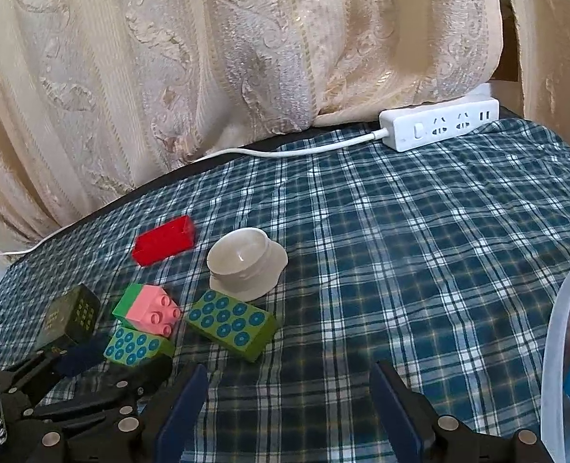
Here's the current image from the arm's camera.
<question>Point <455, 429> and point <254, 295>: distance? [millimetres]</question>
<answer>163 mm</answer>
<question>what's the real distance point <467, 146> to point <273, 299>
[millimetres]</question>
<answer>280 mm</answer>
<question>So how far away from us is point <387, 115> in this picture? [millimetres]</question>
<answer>297 mm</answer>
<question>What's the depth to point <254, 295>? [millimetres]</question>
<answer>204 mm</answer>
